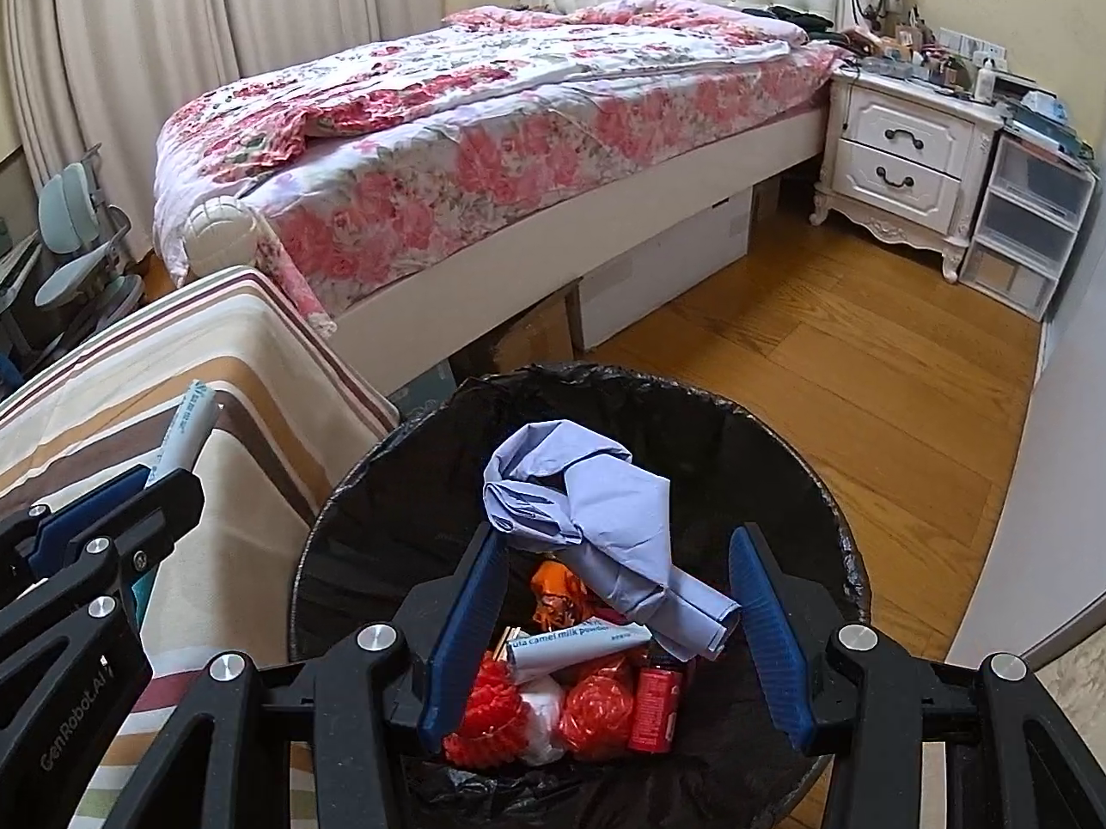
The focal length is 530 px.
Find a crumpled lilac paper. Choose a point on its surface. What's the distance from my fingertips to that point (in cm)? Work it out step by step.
Where the fingertips would meet: at (624, 551), depth ≈ 12.9 cm
Crumpled lilac paper: at (594, 487), depth ≈ 11.8 cm
Forward = object depth - fingertip depth = 11.8 - 12.9 = -1.1 cm
Right of the fingertips ≈ -0.7 cm
Down from the fingertips ≈ -1.8 cm
Straight-line distance = sqrt(forward^2 + right^2 + down^2) = sqrt((-1.1)^2 + (-0.7)^2 + (-1.8)^2) = 2.2 cm
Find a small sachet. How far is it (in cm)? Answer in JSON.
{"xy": [577, 646], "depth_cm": 27.8}
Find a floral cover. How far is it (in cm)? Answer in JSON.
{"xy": [491, 133], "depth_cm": 67.1}
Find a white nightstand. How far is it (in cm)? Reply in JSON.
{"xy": [903, 150], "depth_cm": 126.8}
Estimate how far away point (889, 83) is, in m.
1.174
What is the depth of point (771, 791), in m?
0.155
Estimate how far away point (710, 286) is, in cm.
138.0
